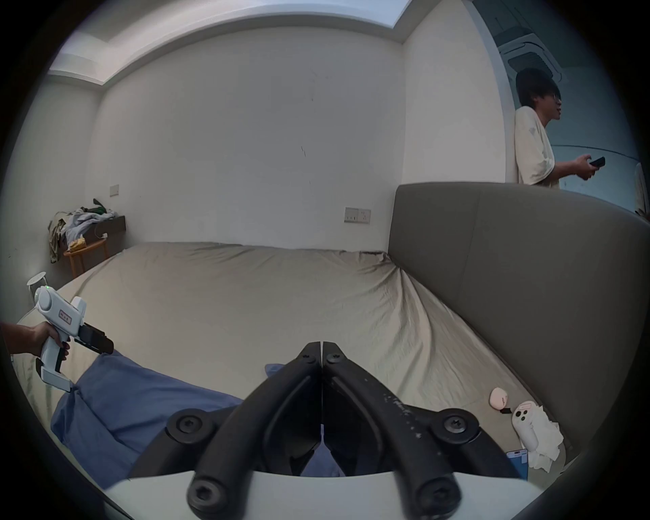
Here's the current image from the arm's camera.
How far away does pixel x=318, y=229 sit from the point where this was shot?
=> It's about 125.9 cm away.
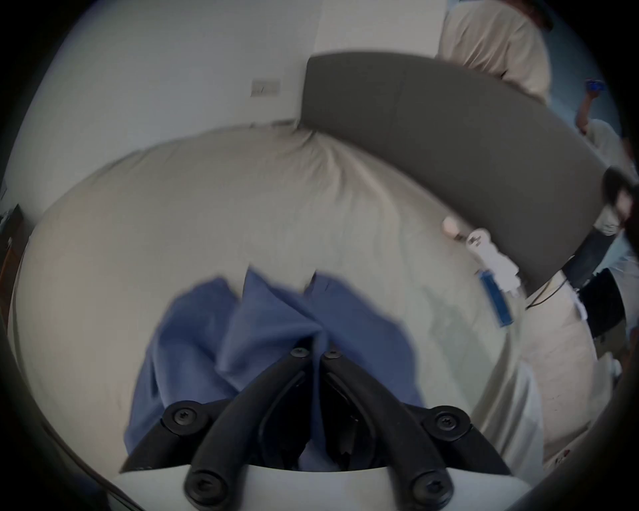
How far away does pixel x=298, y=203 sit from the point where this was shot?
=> It's about 39.4 cm away.
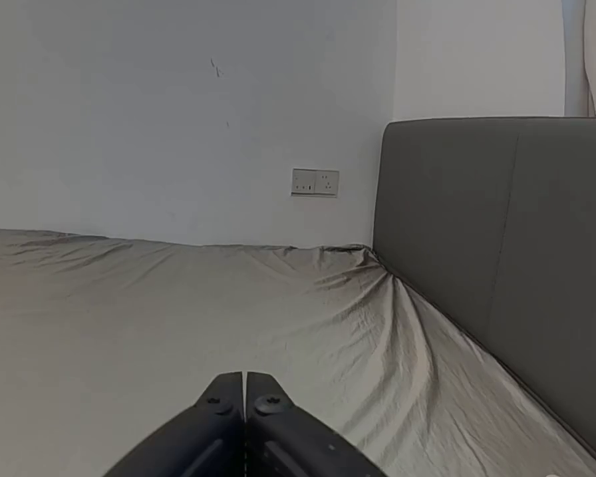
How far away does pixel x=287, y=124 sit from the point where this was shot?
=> It's about 132.0 cm away.
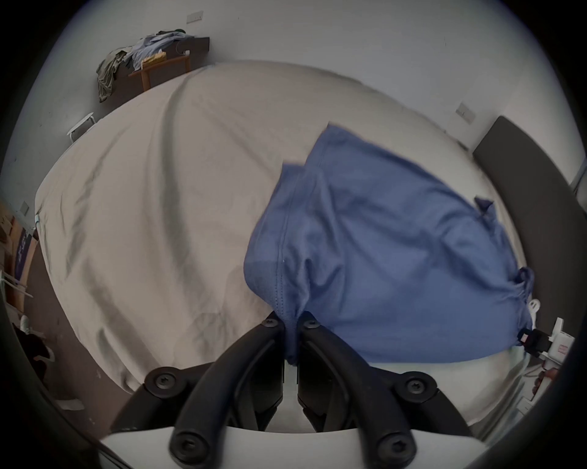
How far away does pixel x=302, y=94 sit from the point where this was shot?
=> It's about 39.1 cm away.
